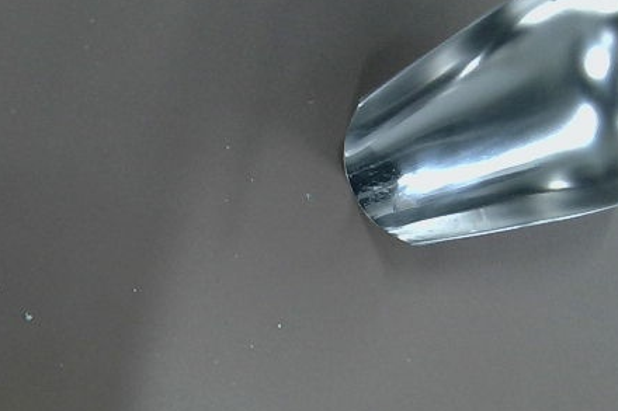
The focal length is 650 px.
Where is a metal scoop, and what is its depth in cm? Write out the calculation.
Pixel: (556, 108)
Edges: (480, 19), (585, 213)
Span in pixels = sqrt((585 - 480)^2 + (213 - 19)^2) = 221 px
Real span ≈ 9.6 cm
Distance from the camera = focal length * real span / span in pixels = 650 * 9.6 / 221 = 28.2 cm
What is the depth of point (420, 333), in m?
0.312
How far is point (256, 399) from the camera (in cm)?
31.3
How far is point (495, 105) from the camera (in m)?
0.285
